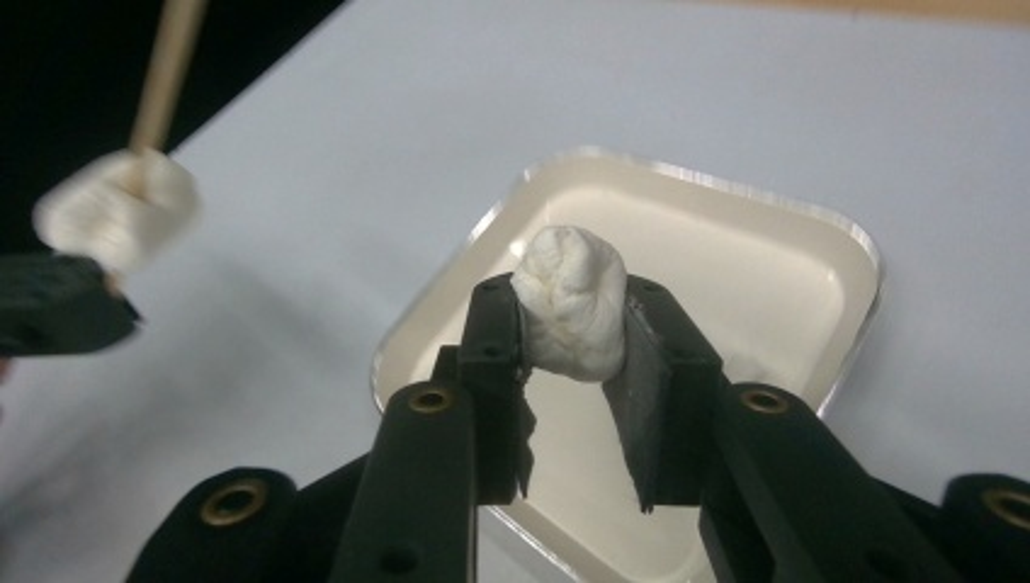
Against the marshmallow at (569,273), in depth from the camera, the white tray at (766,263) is farther.
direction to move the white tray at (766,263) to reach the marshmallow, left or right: left
